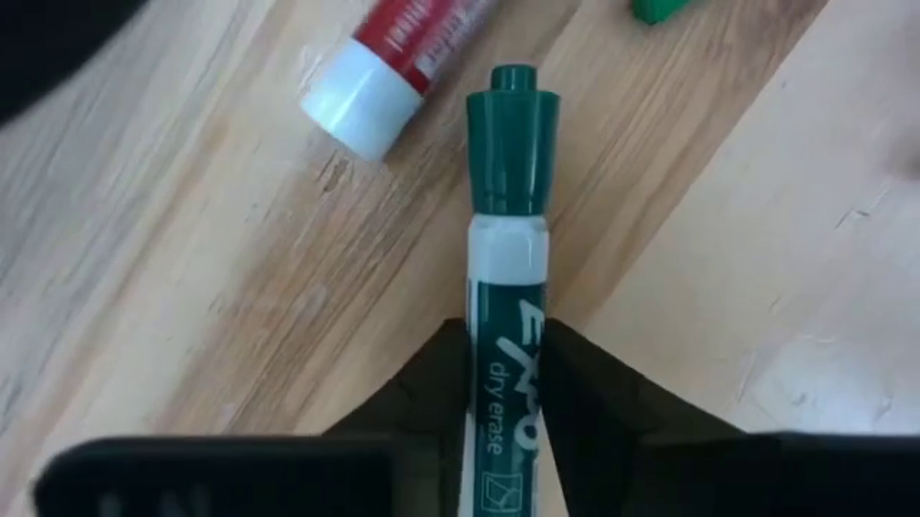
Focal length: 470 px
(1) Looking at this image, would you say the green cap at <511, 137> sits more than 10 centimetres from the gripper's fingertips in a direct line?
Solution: no
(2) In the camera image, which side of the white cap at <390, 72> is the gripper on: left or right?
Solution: right
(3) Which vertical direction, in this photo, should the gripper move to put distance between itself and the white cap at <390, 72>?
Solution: down
